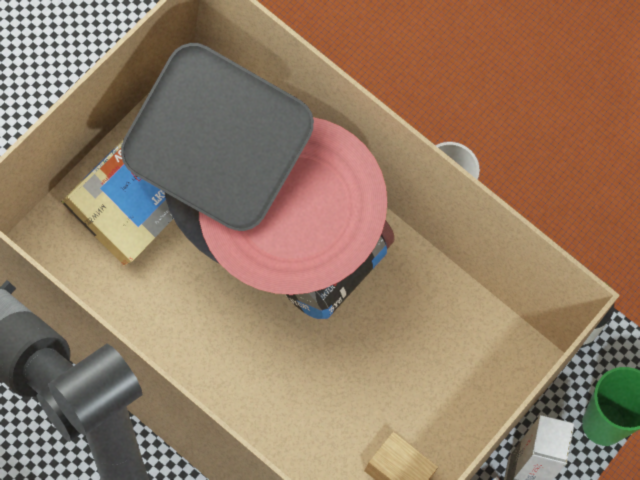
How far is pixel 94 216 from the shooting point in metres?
2.388

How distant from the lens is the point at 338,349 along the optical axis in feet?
7.944

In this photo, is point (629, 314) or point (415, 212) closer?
point (415, 212)

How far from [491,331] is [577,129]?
104.9cm

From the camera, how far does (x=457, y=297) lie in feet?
8.077

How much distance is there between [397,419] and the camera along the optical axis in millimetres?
2399

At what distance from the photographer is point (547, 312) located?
240.0cm

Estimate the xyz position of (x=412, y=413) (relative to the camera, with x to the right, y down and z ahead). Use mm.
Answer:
(107, 201, 2404)

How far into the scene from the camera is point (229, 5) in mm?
2375

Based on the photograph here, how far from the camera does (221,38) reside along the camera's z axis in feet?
8.068

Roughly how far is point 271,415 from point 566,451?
35.9 cm

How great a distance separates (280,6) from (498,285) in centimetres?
114.1

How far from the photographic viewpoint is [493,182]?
11.097 feet

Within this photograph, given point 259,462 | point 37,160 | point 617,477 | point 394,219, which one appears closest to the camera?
point 259,462

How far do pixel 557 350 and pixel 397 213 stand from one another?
25.1 centimetres

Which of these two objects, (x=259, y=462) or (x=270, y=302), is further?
(x=270, y=302)

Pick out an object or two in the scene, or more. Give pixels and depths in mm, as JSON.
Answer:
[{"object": "tray", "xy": [217, 137], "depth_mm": 2309}, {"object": "plate", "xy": [310, 219], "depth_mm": 2326}]

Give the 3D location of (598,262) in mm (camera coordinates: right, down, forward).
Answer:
(451, 36, 3353)
